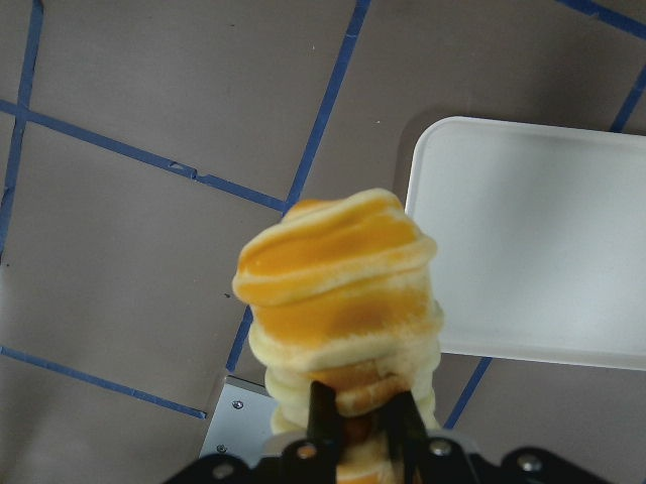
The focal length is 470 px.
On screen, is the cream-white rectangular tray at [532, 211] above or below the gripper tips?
Above
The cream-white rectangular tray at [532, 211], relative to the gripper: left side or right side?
Right
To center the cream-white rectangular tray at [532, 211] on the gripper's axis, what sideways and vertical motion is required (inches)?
Right by 6.7 inches; up by 2.2 inches
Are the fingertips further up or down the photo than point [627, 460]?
Up
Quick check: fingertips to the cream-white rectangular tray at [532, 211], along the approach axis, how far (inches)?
About 10.4 inches
